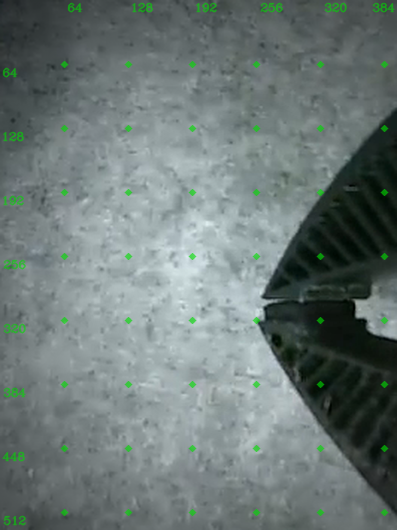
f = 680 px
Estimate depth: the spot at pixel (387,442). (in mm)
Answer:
That's 97 millimetres.
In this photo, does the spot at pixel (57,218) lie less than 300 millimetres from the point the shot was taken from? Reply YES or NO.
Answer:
YES
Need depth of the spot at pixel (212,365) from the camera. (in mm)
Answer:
138 millimetres, roughly.
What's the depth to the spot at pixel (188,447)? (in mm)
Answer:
Looks like 137 millimetres.
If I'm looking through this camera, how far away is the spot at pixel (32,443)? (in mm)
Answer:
The camera is 138 millimetres from the spot at pixel (32,443).
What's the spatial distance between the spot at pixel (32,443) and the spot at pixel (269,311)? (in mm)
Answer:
55 millimetres
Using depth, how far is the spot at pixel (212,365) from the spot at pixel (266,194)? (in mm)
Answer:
Around 37 millimetres, point to point.
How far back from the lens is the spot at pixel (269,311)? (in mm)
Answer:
Around 131 millimetres.
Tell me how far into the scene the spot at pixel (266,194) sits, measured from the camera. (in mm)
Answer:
It's about 140 millimetres away.
